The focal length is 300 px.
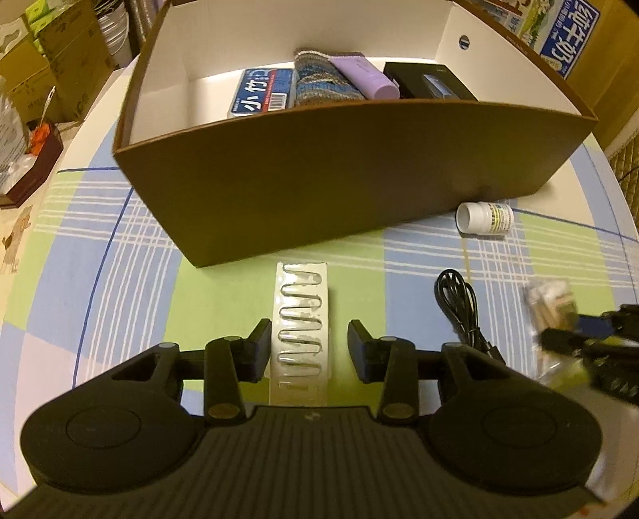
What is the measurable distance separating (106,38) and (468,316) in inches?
57.73

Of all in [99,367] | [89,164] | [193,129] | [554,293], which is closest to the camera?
[193,129]

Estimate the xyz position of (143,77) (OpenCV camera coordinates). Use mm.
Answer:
(-99, -106, 133)

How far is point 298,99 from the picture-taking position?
0.242 m

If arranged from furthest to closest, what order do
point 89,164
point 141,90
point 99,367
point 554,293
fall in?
point 89,164 > point 554,293 > point 99,367 > point 141,90

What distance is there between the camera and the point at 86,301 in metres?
0.187

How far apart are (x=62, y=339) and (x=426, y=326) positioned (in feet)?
0.930

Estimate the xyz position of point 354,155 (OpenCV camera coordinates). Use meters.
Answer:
(0.021, -0.047, 0.135)

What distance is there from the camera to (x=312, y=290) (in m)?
0.146

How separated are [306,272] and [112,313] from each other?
6.12 inches

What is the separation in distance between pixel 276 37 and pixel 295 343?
0.319 meters

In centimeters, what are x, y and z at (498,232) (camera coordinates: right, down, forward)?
(15.6, -1.9, 21.2)

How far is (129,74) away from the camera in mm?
307

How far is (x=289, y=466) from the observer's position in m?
0.045

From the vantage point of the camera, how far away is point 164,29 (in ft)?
0.597

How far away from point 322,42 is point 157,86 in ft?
0.728

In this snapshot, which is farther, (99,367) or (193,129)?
(99,367)

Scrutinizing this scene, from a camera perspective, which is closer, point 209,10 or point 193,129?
point 193,129

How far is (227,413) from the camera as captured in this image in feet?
0.199

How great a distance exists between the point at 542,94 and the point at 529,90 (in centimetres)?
1.9

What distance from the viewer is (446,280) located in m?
0.196

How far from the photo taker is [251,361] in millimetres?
102

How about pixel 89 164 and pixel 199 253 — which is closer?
pixel 199 253
